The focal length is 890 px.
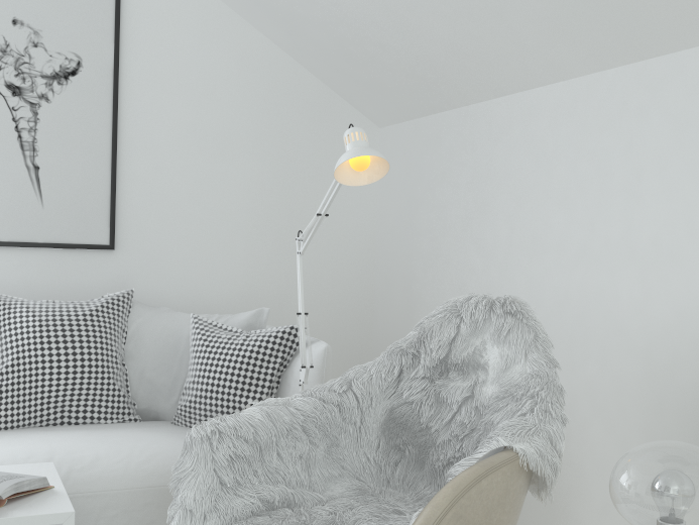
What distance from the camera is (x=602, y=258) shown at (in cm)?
261

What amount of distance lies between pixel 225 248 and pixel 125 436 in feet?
3.80

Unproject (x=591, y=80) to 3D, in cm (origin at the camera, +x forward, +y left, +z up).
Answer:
(268, -73, 55)

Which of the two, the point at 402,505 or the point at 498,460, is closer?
the point at 498,460

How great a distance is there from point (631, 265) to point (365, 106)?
1741mm

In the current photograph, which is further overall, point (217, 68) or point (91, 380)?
point (217, 68)

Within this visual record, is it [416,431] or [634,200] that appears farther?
[634,200]

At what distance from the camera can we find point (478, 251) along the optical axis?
10.7 ft

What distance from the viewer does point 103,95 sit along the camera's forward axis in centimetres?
357

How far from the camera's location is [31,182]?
347cm

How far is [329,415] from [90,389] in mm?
1136

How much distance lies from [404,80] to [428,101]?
0.13 m

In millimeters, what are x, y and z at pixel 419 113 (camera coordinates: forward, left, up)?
(3664, -286, 609)

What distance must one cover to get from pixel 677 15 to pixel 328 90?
1961 millimetres

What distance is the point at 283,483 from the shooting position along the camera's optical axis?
2.04m

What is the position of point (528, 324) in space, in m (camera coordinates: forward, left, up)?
(2.16, -0.44, -0.15)

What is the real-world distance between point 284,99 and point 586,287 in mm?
1739

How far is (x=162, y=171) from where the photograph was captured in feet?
12.1

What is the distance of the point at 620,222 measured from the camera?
2538mm

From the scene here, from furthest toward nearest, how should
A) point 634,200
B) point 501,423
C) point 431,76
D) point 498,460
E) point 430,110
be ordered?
point 430,110
point 431,76
point 634,200
point 501,423
point 498,460

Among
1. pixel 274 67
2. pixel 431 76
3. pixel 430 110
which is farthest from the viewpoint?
pixel 274 67

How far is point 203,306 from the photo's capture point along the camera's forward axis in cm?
375

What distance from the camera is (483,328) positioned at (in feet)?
7.26
